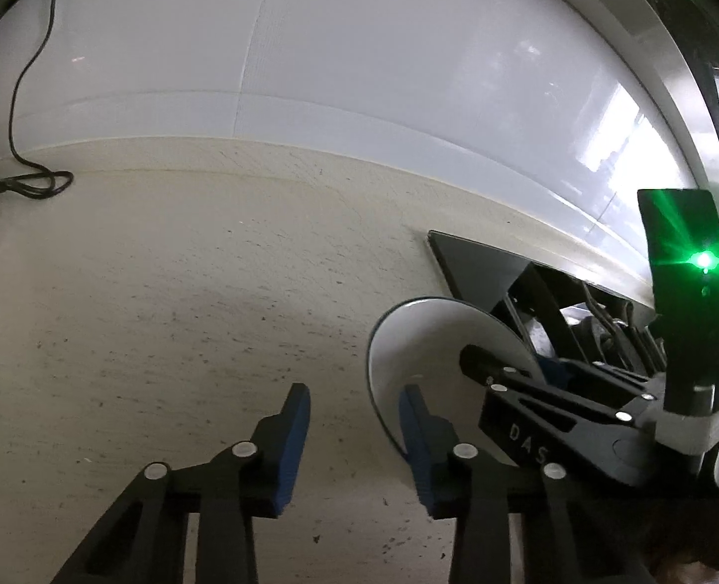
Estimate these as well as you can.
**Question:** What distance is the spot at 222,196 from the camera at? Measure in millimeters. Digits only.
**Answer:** 269

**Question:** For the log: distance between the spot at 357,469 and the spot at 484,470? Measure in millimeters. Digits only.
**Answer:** 99

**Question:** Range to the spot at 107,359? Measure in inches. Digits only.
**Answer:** 5.2

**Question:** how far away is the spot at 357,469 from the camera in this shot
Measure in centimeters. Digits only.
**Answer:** 14.5

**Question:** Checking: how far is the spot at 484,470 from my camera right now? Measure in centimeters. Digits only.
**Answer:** 6.5

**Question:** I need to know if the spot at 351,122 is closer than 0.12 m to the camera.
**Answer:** No

